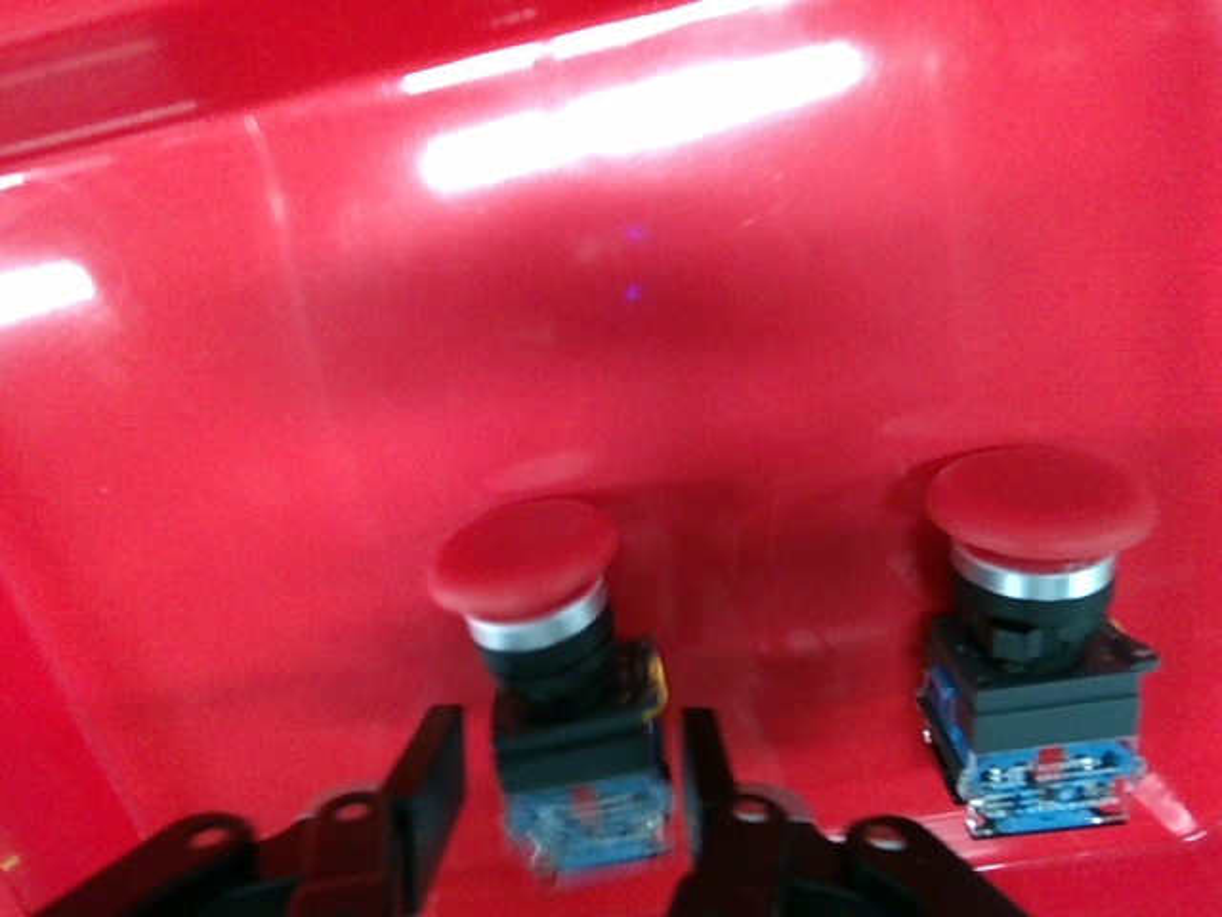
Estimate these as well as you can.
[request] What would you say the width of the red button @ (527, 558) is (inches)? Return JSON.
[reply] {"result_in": 1.5}
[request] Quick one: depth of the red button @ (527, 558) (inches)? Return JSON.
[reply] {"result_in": 5.6}
